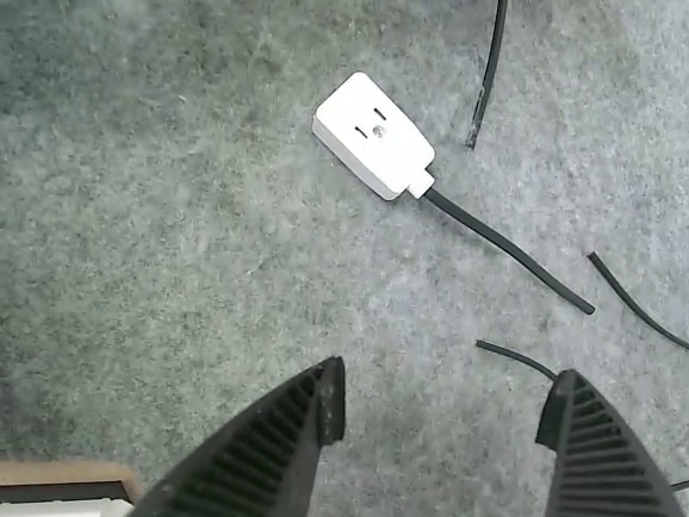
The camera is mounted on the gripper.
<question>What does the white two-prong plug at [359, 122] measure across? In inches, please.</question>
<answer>roughly 1.3 in</answer>
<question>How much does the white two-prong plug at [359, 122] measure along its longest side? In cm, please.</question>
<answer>roughly 5.7 cm</answer>
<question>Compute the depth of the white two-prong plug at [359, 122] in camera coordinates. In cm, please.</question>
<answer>roughly 22.7 cm</answer>
